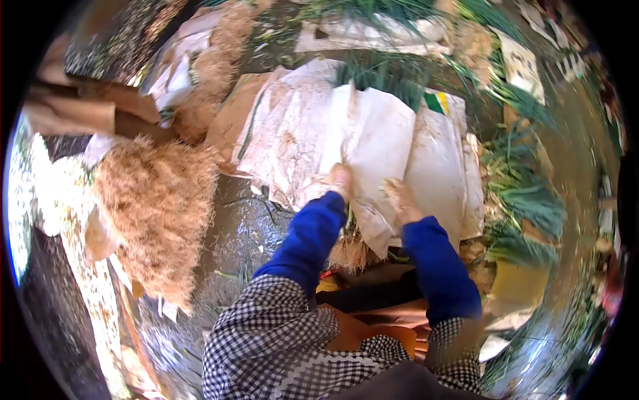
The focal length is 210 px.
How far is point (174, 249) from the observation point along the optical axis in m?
0.701

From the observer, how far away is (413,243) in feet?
1.305

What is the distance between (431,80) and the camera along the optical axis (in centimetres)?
73.0

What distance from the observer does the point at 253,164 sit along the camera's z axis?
0.865m

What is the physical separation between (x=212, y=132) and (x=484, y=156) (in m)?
1.245

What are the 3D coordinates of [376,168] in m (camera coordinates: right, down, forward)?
(0.169, -0.107, 0.617)

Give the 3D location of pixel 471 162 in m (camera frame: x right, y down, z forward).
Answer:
(0.573, -0.153, 0.620)

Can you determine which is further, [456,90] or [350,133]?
[456,90]

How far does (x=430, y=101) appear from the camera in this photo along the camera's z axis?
0.753 meters

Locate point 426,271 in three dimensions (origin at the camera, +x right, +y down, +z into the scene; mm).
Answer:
(207, 135, 351)

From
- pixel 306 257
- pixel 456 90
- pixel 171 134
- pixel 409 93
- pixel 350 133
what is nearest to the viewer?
pixel 306 257

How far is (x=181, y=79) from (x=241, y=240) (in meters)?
1.017

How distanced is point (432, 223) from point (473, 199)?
0.372 metres

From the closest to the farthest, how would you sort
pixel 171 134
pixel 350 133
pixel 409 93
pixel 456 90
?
pixel 350 133, pixel 409 93, pixel 456 90, pixel 171 134

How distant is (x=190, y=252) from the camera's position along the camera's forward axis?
869 mm

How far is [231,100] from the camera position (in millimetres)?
930

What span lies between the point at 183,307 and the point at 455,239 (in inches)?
58.06

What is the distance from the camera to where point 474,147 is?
1.871 ft

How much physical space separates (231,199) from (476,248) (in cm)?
107.6

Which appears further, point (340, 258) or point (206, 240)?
point (206, 240)

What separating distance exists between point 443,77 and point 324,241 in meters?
0.967

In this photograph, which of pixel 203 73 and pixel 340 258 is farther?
pixel 203 73

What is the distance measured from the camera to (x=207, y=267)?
92.7 cm
